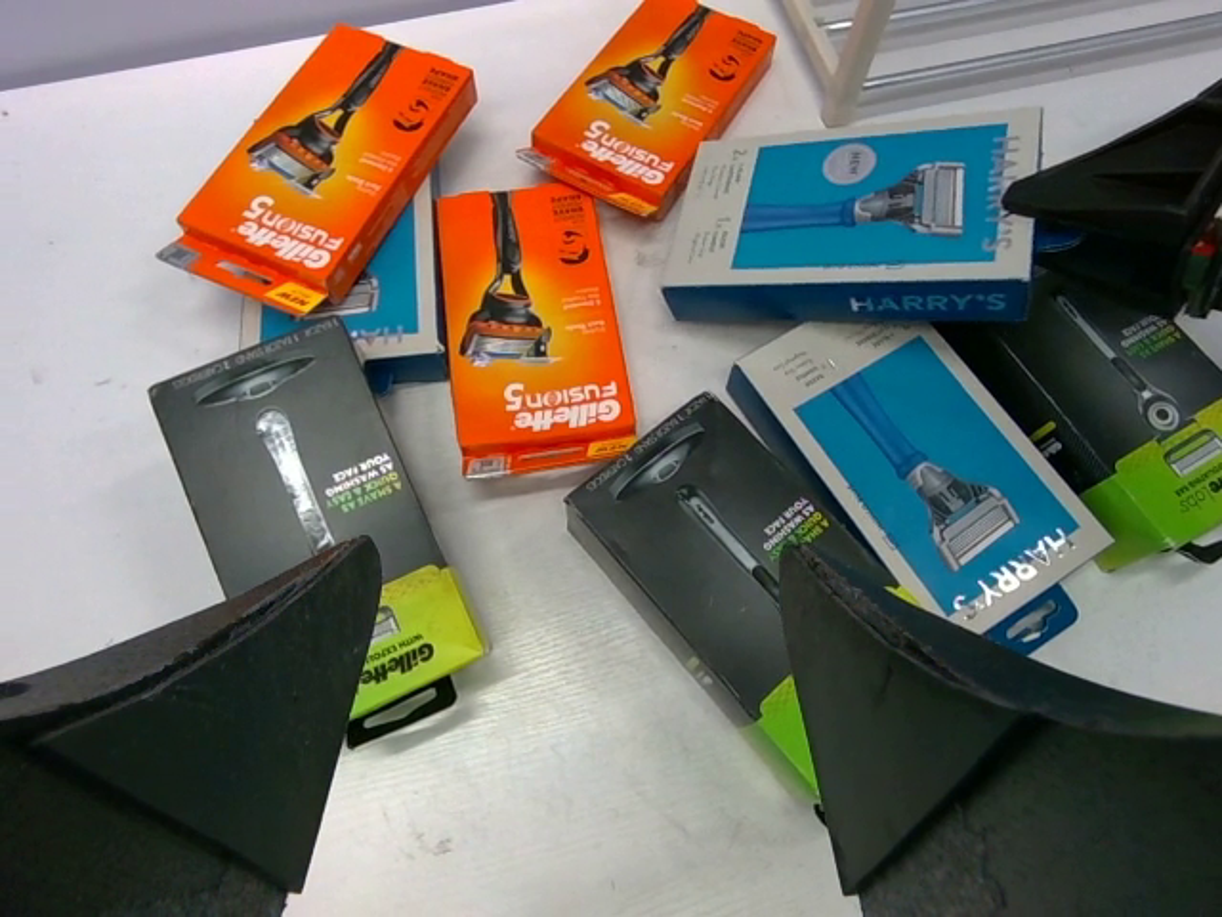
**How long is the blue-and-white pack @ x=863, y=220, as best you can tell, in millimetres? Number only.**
183

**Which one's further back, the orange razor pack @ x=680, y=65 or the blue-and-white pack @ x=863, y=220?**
orange razor pack

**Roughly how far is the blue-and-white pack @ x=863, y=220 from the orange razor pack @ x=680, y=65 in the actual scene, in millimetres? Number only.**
194

